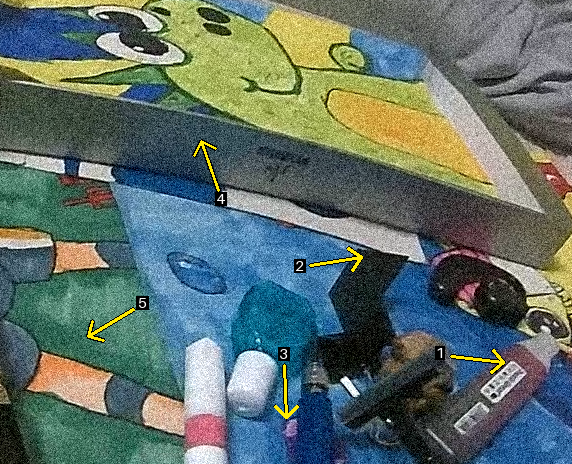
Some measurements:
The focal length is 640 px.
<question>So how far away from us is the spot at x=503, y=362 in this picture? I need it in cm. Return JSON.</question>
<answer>{"result_cm": 25.3}</answer>
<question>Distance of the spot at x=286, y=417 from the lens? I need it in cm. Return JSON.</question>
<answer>{"result_cm": 20.5}</answer>
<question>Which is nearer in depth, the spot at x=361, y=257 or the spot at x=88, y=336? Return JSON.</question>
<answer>{"result": "spot at x=88, y=336"}</answer>
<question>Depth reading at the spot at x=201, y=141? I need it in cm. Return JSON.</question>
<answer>{"result_cm": 27.1}</answer>
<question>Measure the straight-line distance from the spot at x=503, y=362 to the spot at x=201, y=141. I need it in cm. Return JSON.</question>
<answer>{"result_cm": 15.7}</answer>
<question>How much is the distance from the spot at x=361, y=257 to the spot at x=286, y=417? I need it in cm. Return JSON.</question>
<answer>{"result_cm": 8.0}</answer>
